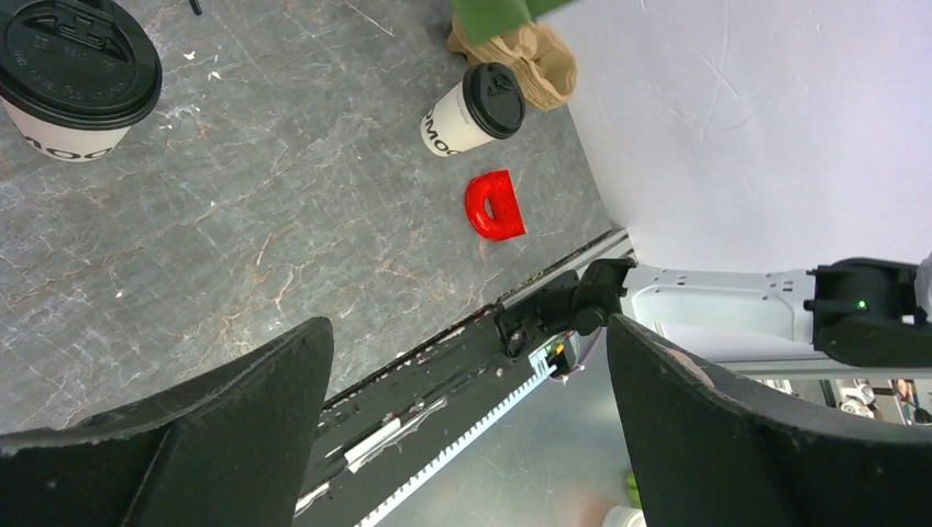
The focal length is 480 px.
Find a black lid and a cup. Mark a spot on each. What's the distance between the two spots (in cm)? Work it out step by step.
Black lid: at (494, 93), depth ≈ 53.8 cm
Cup: at (474, 118), depth ≈ 52.7 cm
Gap in the image plane ≈ 3.8 cm
Depth gap = 53.8 - 52.7 = 1.1 cm
Straight-line distance = √(gap in the image plane² + depth gap²) = √(3.8² + 1.1²) = 4.0 cm
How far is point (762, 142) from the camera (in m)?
0.717
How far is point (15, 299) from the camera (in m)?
0.331
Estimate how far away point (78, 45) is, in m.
0.285
